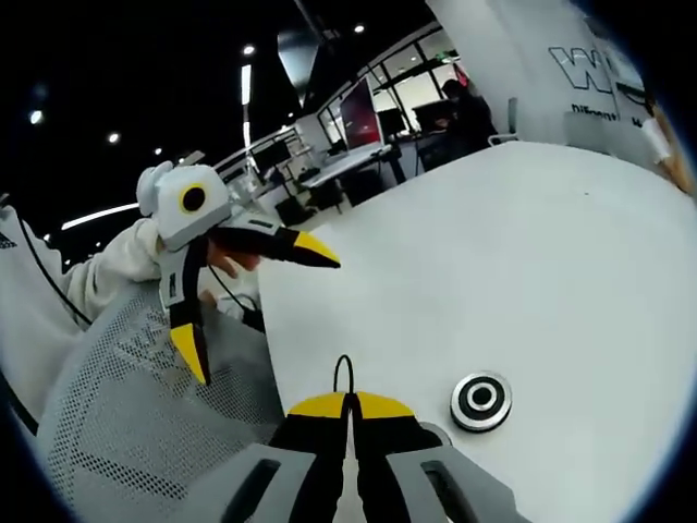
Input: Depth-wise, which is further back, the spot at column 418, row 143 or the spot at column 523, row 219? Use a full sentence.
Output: From the camera's viewpoint, the farther of the spot at column 418, row 143 and the spot at column 523, row 219 is the spot at column 418, row 143.
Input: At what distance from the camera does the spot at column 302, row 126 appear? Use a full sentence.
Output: The spot at column 302, row 126 has a depth from the camera of 412.9 centimeters.
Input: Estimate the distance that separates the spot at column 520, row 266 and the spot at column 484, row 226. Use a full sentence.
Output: Between the spot at column 520, row 266 and the spot at column 484, row 226, the distance is 10.6 centimeters.
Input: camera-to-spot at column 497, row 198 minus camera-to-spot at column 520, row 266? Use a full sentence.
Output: Seen from the camera, the spot at column 497, row 198 lies further off than the spot at column 520, row 266 by about 13.4 centimeters.
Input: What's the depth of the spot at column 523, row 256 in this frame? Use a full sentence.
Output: Looking through the camera, the spot at column 523, row 256 is about 21.2 centimeters away.
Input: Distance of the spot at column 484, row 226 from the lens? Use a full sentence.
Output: From where the picture was taken, the spot at column 484, row 226 is about 29.0 centimeters away.
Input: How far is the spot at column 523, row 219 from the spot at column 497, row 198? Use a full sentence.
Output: The actual distance between the spot at column 523, row 219 and the spot at column 497, row 198 is close to 9.6 centimeters.
